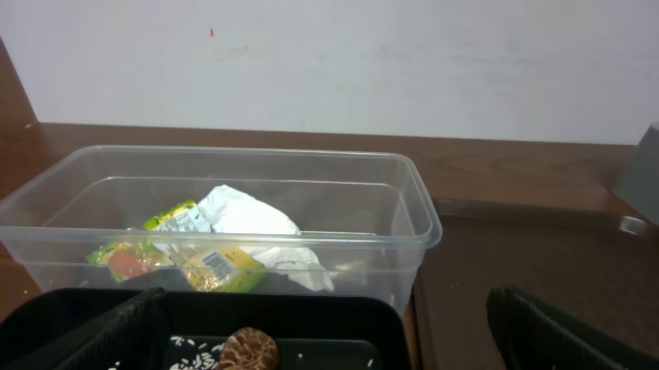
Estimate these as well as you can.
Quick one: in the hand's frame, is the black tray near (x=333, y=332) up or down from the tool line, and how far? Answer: down by 5.8 in
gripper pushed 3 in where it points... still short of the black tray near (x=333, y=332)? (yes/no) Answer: yes
